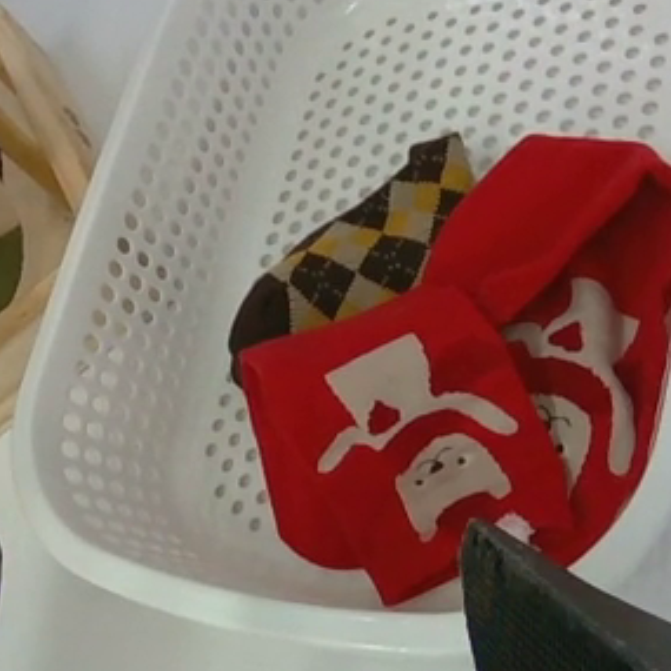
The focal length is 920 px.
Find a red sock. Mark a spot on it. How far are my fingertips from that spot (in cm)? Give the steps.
Where the fingertips would meet: pixel (226, 545), depth: about 14.9 cm
Red sock: pixel (396, 424), depth: about 31.3 cm
Ahead = object depth - fingertip depth = 31.3 - 14.9 = 16.4 cm
Right of the fingertips: about 5.6 cm
Down from the fingertips: about -1.8 cm
Straight-line distance = sqrt(ahead^2 + right^2 + down^2) = sqrt(16.4^2 + 5.6^2 + (-1.8)^2) = 17.4 cm
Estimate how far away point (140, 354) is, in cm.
39.9
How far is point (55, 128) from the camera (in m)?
0.472
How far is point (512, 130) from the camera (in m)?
0.399
